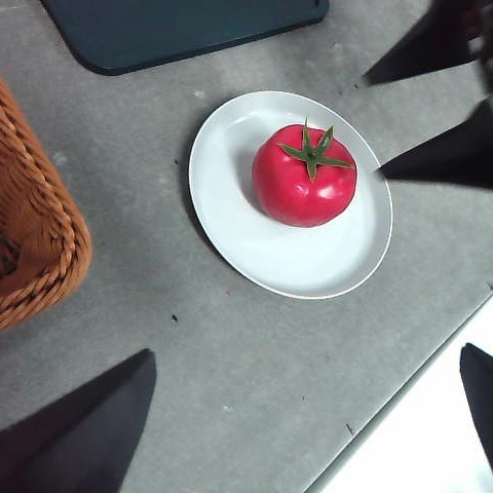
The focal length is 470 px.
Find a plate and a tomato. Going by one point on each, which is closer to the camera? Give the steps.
Plate: at (318, 262), depth ≈ 39.7 cm
Tomato: at (303, 169), depth ≈ 34.7 cm
Comparison: 34.7 < 39.7
Closer to the camera: tomato
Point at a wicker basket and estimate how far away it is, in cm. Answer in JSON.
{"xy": [31, 236], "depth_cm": 27.5}
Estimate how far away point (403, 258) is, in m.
0.444
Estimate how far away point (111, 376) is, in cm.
10.4
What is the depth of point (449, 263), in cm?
46.8
